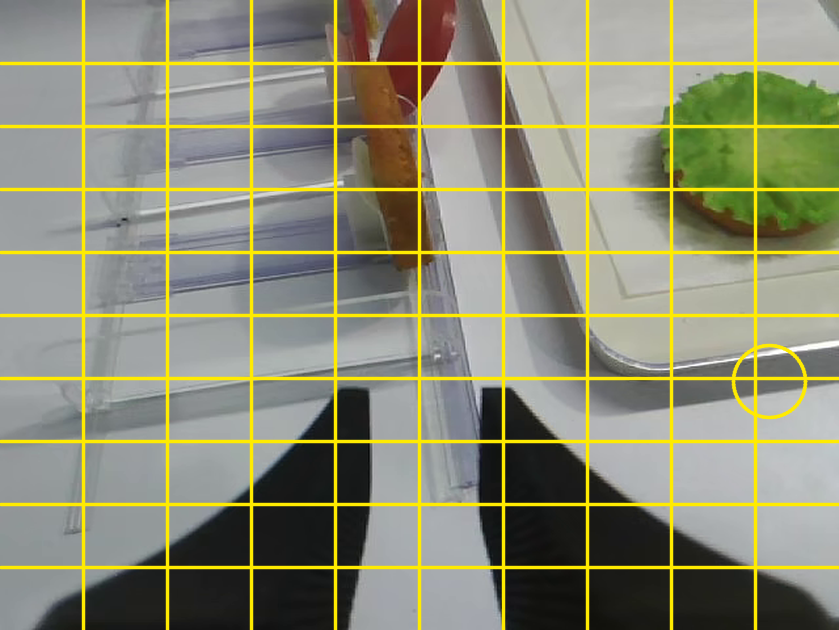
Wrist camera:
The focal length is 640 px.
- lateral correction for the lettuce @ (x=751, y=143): 0.202 m to the right.
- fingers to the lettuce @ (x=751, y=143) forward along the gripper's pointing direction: 0.292 m.
